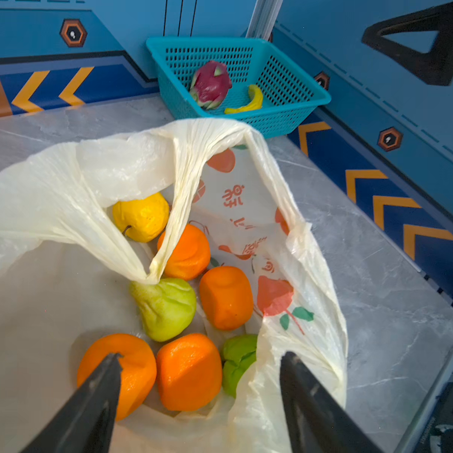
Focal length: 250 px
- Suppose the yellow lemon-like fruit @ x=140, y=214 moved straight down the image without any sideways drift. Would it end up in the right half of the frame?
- no
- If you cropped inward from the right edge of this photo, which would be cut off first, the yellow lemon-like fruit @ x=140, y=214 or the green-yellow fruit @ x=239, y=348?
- the green-yellow fruit
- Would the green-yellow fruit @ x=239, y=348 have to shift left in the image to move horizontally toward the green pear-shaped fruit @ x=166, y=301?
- yes
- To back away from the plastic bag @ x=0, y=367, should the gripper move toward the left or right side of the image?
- right
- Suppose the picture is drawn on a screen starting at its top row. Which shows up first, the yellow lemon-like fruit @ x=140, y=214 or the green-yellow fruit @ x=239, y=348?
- the yellow lemon-like fruit
